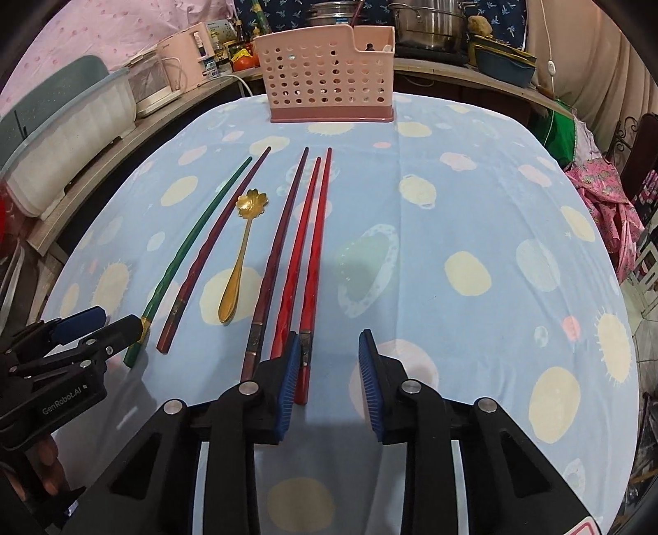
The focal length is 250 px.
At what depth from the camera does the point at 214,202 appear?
0.217 meters

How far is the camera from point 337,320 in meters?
0.143

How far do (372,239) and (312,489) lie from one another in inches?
6.23

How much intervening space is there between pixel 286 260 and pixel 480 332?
5.23 inches

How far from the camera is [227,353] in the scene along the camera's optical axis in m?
0.137

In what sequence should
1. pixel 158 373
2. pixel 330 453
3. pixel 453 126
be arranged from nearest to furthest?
1. pixel 330 453
2. pixel 158 373
3. pixel 453 126

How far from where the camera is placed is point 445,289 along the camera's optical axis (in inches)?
5.77

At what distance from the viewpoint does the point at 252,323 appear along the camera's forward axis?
0.475 ft

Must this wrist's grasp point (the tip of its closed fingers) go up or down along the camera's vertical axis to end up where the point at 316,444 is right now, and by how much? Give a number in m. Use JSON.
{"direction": "down", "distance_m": 0.046}

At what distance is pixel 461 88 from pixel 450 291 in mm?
836

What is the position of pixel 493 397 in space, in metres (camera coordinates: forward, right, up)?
(0.106, 0.088, -0.065)

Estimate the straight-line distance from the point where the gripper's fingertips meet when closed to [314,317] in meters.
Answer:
0.023

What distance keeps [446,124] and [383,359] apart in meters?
0.347

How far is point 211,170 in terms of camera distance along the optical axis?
257 mm

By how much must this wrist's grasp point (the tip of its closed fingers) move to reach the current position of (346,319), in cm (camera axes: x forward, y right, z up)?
(1.4, 0.8, 1.2)

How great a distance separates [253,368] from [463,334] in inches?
4.69

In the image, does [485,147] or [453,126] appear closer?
[485,147]

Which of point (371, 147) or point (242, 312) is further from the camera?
point (371, 147)

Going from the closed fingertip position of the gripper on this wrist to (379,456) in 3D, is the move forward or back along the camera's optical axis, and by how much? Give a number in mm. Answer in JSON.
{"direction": "back", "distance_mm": 30}

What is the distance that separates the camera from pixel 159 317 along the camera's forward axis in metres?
0.154

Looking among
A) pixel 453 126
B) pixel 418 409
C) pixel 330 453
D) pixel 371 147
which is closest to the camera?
pixel 418 409

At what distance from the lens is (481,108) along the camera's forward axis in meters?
0.350

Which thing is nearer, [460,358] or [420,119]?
[460,358]

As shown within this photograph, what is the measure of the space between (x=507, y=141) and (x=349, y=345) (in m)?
0.365

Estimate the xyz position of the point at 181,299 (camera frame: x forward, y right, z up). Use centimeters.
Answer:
(15.9, -10.6, -1.6)

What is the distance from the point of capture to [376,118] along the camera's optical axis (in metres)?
0.300

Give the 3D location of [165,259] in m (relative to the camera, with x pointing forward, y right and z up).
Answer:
(0.186, -0.142, 0.015)
